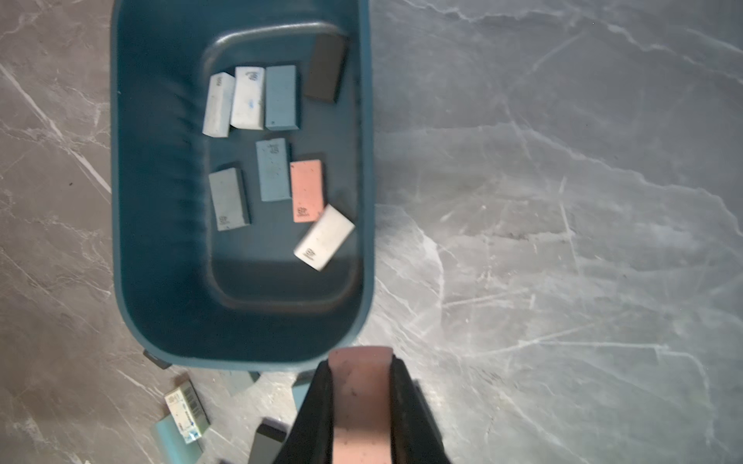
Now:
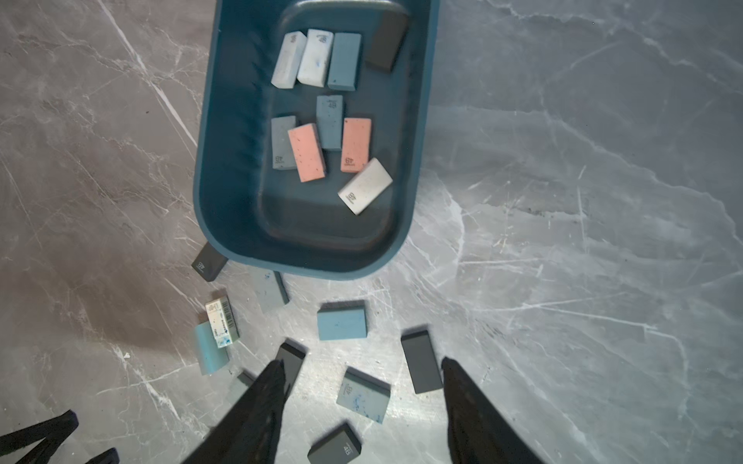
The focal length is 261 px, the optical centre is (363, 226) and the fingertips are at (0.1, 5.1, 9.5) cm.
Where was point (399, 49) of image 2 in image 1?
[341, 75]
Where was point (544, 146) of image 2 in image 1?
[517, 161]
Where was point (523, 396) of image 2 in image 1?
[534, 445]
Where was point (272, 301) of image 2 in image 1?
[239, 381]
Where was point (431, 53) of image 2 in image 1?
[369, 75]
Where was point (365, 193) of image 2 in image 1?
[325, 245]
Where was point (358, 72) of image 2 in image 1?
[299, 107]
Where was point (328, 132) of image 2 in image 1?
[274, 180]
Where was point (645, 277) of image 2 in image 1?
[648, 291]
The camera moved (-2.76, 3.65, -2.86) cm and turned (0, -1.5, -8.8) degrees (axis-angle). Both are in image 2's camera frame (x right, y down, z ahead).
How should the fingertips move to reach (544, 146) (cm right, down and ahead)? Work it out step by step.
Same point in image 1: (517, 161)
Lens distortion: small
With the camera's turn undone = (517, 161) rotated by (0, 1.5, 8.8) degrees = (535, 185)
Parallax in y = 185 - 146 = 39 px
Pixels from centre = 185 - 226 = -41 px
Depth = (focal length · move down - pixels from centre · move ahead) / parallax = (261 · 3.65 - (-41) · (-2.86)) / 39 = (952.65 - 117.26) / 39 = 835.39 / 39 = 21.4 cm
Right of the camera ≈ 14.9 cm
Down from the camera ≈ -6.2 cm
Offset = (right, down, depth) - fingertips = (14.9, -6.2, 21.4) - (0.1, 5.1, 9.5) = (14.8, -11.3, 11.9) cm
Would closing now pinch that exact spot? no
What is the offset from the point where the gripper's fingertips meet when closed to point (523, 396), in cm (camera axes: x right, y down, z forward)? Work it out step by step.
Same point in image 1: (534, 445)
Lens distortion: small
With the camera's turn undone = (534, 445) rotated by (0, 1.5, 8.8) degrees = (508, 473)
Parallax in y = 473 - 396 = 77 px
Pixels from centre = 473 - 226 = 247 px
Depth = (focal length · move down - pixels from centre · move ahead) / parallax = (261 · 3.65 - 247 · (-2.86)) / 77 = (952.65 - (-706.42)) / 77 = 1659.07 / 77 = 21.5 cm
Right of the camera ≈ 13.2 cm
Down from the camera ≈ 13.1 cm
Offset = (right, down, depth) - fingertips = (13.2, 13.1, 21.5) - (0.1, 5.1, 9.5) = (13.1, 8.0, 12.0) cm
Would closing now pinch that exact spot? no
